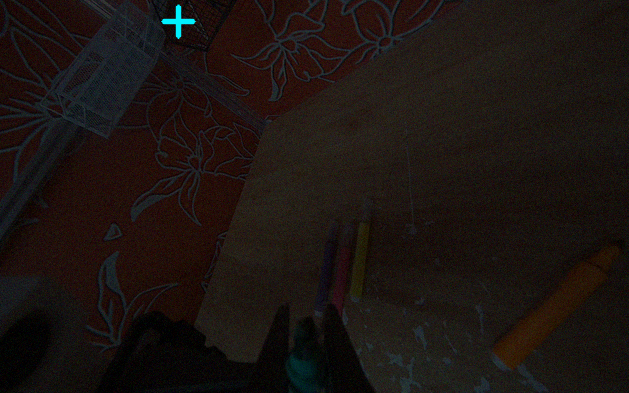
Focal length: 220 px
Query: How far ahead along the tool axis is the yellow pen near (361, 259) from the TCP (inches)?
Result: About 6.5 inches.
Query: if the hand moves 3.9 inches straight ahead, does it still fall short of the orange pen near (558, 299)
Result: No.
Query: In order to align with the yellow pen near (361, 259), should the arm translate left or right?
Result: Right.
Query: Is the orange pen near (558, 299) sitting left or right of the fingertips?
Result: Right.
